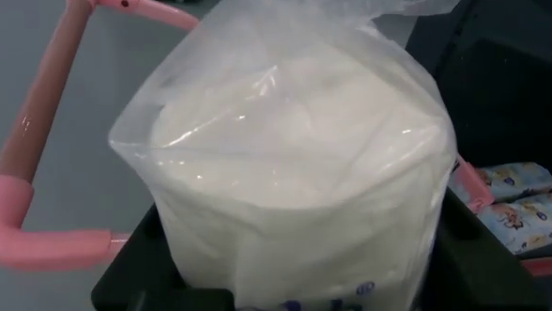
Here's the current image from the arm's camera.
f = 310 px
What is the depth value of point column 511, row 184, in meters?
0.646 m
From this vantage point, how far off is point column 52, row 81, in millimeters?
307 mm
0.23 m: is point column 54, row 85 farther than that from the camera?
yes
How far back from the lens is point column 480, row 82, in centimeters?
63.5 cm
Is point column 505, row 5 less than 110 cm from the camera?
yes
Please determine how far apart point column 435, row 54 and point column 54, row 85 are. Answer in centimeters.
60.8 cm
